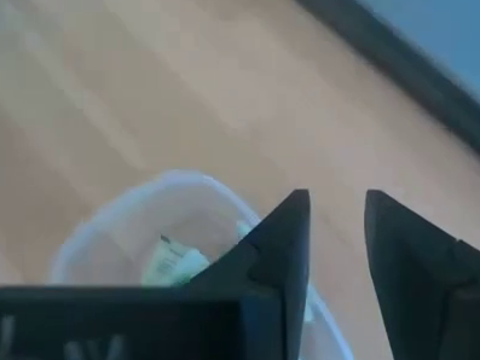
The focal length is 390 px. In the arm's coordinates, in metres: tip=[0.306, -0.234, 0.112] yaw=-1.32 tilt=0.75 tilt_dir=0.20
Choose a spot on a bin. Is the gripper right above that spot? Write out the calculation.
Bin: pixel (151, 236)
Spot straight below the gripper: (304, 265)
Offset right in the image ≈ -0.087 m
Offset up in the image ≈ 0.015 m
Image right, in the arm's axes = (cos(yaw), sin(yaw)) = (cos(-1.32), sin(-1.32)) = (0.248, -0.969)
Image up, in the arm's axes = (-sin(yaw), cos(yaw)) = (0.969, 0.248)
Move = offset right · image right + offset up · image up = -0.087 · (0.248, -0.969) + 0.015 · (0.969, 0.248) = (-0.007, 0.088) m
New position = tip + move = (0.306, -0.234) + (-0.007, 0.088) = (0.299, -0.146) m
Distance to move = √((-0.007)² + 0.088²) = 0.088 m
Lined up (within 0.02 m)? 0.088 ≥ 0.02, so no
